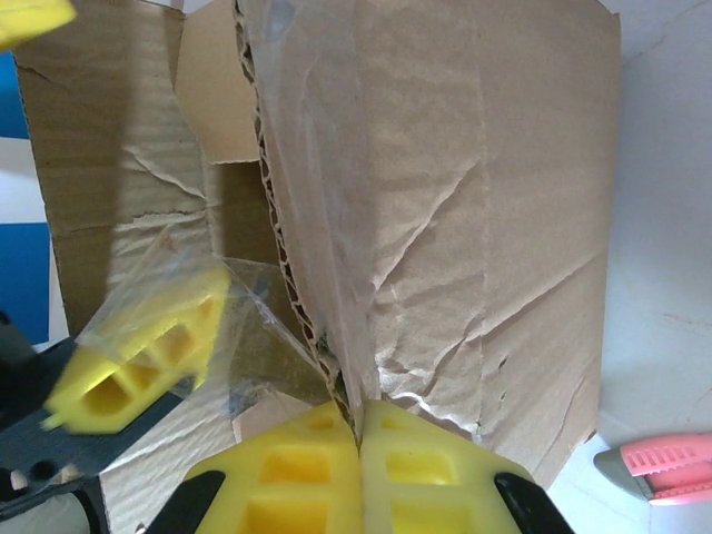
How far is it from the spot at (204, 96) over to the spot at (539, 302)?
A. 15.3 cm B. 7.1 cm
A
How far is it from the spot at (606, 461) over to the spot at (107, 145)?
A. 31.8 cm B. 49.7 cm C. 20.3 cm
A
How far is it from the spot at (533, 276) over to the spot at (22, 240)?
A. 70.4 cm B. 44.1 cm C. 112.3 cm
A
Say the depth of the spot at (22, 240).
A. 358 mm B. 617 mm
B
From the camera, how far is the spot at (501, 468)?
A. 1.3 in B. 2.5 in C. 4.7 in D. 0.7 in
B
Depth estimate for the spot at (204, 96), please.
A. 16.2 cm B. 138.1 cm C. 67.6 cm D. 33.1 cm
A
